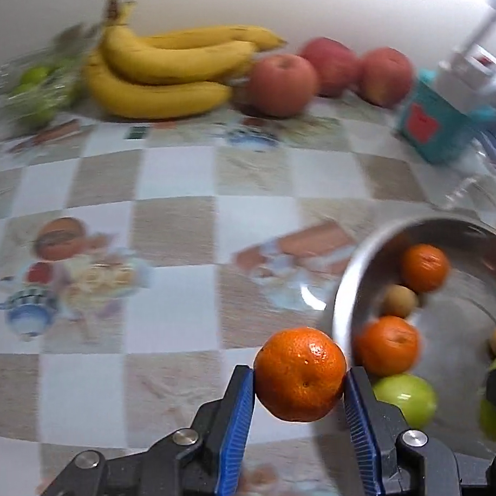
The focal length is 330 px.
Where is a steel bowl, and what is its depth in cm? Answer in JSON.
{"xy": [493, 285], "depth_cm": 27.0}
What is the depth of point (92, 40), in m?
0.278
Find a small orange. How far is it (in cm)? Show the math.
Location: (300, 369)
Edge pixels: (300, 327), (300, 421)
Span in pixels = 421 - 327 = 94 px
Real span ≈ 3.5 cm
Depth = focal length · real span / span in pixels = 330 · 3.5 / 94 = 12.3 cm
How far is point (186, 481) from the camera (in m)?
0.065
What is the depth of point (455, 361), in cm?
23.4
